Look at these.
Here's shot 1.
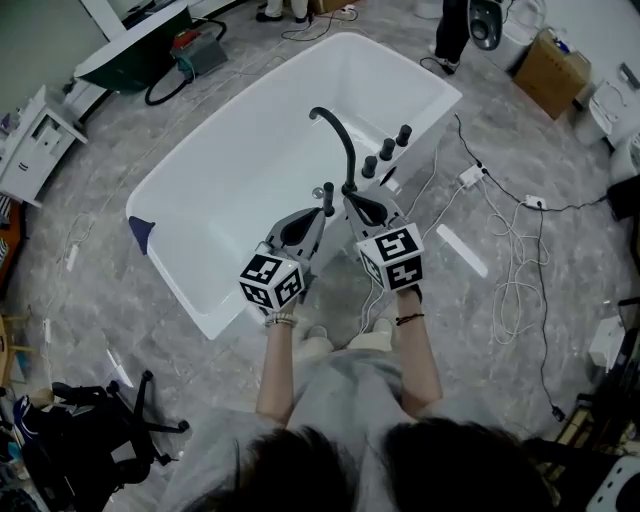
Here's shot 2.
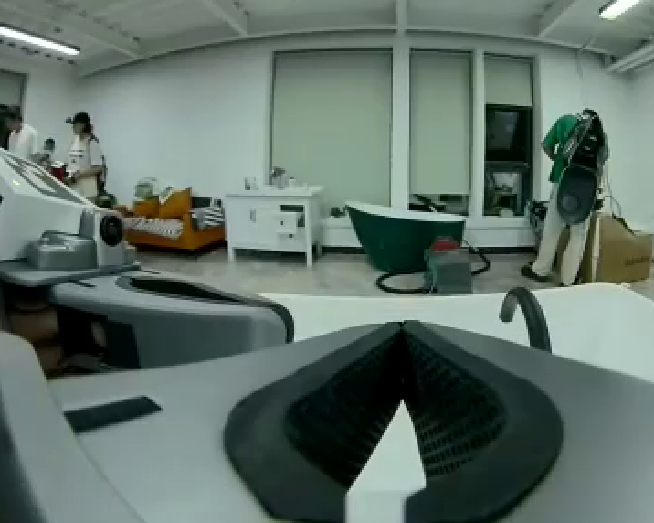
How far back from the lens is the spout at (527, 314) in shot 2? 0.29 metres
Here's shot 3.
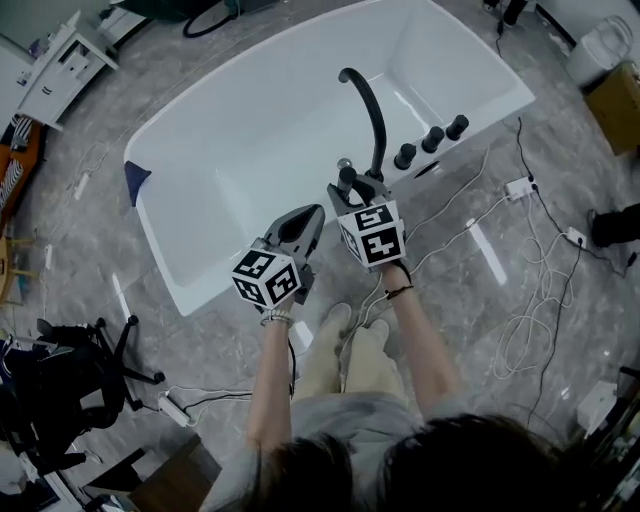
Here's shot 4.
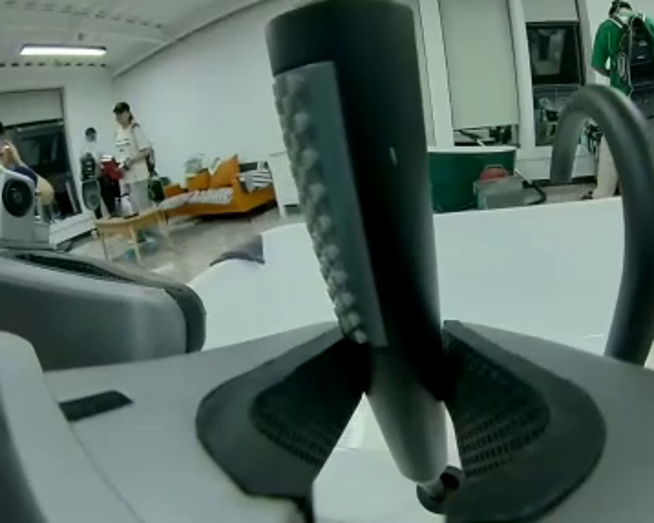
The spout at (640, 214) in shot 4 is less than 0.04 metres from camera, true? no
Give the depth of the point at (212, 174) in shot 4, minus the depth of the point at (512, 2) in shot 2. 2.35 metres
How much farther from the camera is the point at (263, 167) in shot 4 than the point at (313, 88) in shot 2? 0.61 metres
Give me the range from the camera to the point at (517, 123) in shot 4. 2.39 metres
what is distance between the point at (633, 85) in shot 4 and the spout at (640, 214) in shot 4 2.18 metres
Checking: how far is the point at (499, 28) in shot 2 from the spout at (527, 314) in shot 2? 3.67 metres
